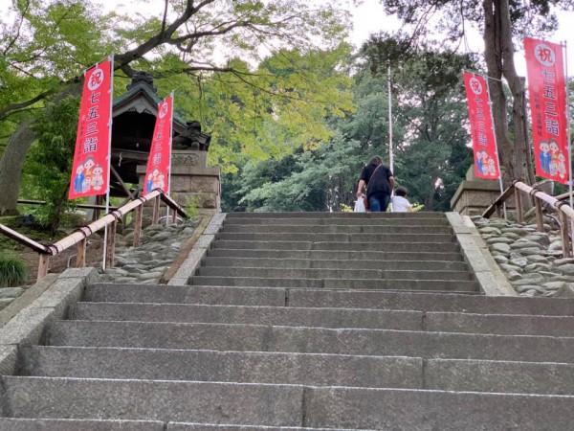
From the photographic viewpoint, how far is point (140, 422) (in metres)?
2.91

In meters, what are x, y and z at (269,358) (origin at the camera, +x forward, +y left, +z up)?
(3.84, 0.12, -0.94)

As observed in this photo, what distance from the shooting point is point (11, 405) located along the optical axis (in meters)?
3.40

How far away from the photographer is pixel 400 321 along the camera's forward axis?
4.72 m

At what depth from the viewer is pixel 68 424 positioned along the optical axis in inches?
116

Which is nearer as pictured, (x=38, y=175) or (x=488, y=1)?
(x=38, y=175)

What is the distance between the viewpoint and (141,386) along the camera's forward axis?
3383 mm

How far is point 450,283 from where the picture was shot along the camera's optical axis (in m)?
6.72

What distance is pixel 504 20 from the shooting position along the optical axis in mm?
13914

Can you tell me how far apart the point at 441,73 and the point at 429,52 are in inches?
27.9

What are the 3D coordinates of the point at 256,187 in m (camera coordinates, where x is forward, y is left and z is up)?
(32.94, 1.71, 1.60)

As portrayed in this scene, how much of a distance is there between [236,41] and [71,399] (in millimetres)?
13544

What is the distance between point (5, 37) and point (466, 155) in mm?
24253

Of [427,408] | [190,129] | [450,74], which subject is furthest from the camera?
[450,74]

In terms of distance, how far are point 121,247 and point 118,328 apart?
5.08 metres

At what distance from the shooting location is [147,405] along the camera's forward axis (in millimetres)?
3307

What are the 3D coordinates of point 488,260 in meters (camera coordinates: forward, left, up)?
(7.23, -2.51, -0.57)

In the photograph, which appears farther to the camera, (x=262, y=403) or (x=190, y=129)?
(x=190, y=129)

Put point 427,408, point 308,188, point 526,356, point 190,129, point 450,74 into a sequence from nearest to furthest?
point 427,408 → point 526,356 → point 190,129 → point 450,74 → point 308,188

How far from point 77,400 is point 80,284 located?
2.14 meters

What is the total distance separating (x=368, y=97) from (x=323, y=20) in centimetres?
1513

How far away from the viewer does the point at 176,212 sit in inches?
400
